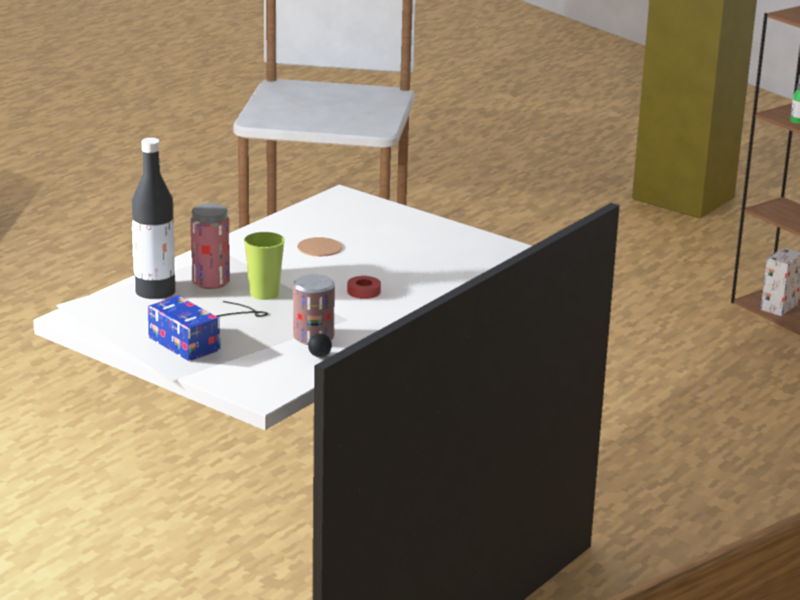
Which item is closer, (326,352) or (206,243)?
(326,352)

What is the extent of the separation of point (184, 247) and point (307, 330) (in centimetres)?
204.5

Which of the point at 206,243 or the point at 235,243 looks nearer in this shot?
the point at 206,243

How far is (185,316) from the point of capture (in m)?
3.218

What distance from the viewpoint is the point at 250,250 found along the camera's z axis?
3392 millimetres

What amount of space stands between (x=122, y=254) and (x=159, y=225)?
1.852 m

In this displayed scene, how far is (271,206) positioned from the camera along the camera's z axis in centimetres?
532.4

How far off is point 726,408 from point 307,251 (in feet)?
4.351

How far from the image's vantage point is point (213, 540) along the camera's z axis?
3870mm

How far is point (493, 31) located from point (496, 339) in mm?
4063

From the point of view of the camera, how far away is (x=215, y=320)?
3.213 m

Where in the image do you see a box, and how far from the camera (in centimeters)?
(183, 328), 318.5 centimeters

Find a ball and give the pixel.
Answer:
[319,345]

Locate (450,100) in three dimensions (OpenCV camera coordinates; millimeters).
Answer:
(178, -702, 6456)

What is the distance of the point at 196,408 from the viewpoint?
4.387 meters

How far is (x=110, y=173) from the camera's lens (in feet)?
18.838

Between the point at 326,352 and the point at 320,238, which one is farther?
the point at 320,238

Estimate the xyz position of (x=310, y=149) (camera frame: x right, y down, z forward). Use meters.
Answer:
(-0.292, -0.490, 5.981)

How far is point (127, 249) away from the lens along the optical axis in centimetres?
521.8
